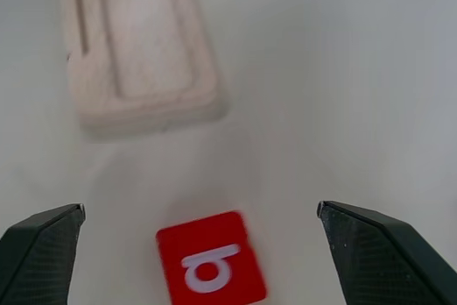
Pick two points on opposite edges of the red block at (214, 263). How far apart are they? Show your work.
Physical size ~ 3.2 cm
Edges: (166, 278), (254, 252)
Size in the image = sqrt((254 - 166)**2 + (278 - 252)**2) = 92 px
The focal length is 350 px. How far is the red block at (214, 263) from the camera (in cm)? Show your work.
Depth = focal length * physical size / size in the image = 350 * 3.2 / 92 = 12.2 cm
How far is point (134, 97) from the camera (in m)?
0.15
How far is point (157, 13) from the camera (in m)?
0.16
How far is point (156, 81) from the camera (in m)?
0.15
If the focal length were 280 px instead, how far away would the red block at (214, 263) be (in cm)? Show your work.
Depth = focal length * physical size / size in the image = 280 * 3.2 / 92 = 9.7 cm
